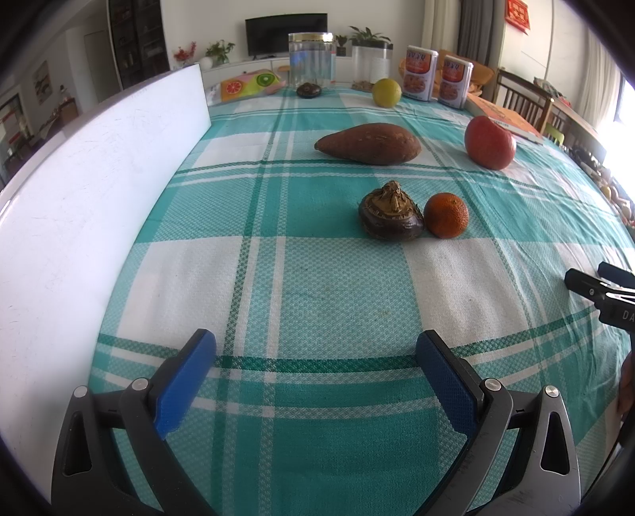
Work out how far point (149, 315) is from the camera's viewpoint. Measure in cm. 11.8
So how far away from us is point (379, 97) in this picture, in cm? 31.3
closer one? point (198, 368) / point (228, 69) point (198, 368)
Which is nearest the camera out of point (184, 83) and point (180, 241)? point (180, 241)
